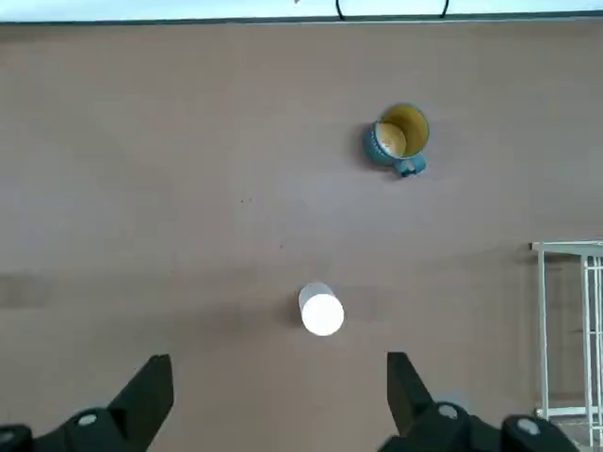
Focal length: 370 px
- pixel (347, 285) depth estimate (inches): 24.3
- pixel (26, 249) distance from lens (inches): 23.3
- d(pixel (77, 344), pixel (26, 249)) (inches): 7.0
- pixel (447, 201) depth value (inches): 24.5
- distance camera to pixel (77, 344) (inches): 23.6
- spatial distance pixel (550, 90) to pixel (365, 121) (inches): 13.0
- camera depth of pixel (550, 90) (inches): 24.7
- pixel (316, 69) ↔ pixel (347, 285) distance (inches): 14.5
